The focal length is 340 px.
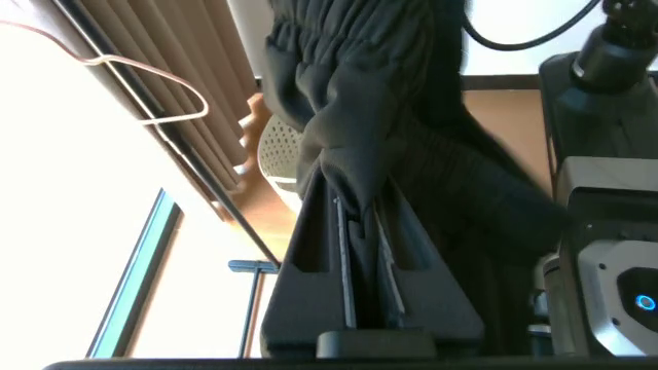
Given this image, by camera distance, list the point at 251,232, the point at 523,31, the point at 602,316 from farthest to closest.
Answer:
1. the point at 523,31
2. the point at 251,232
3. the point at 602,316

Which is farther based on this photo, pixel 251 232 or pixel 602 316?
pixel 251 232

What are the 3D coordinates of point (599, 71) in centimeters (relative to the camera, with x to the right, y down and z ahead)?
(39.0, -16.3, 47.1)

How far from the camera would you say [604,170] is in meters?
0.439

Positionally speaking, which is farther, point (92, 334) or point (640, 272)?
point (92, 334)

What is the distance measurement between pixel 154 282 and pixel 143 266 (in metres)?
0.073

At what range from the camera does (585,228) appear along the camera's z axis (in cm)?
43.3

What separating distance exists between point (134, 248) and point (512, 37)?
1716mm

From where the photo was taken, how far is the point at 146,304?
123.6 cm

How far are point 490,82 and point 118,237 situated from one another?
1.663 meters

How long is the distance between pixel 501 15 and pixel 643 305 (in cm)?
122.0

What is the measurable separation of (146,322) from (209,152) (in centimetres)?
65.7

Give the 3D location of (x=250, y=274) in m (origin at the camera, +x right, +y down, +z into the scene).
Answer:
(-0.284, 0.334, 1.244)

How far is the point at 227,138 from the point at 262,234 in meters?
0.411

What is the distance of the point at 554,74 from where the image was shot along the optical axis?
1.758 ft

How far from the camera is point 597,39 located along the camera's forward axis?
46.0 cm

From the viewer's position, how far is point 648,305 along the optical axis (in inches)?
14.61

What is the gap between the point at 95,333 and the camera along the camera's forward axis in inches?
45.80

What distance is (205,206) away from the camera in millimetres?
1267

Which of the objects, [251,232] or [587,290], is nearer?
[587,290]

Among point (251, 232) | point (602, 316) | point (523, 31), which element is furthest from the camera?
point (523, 31)

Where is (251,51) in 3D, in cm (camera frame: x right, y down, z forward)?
(-36.2, -64.3, 160.4)

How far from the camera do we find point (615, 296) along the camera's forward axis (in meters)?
0.370
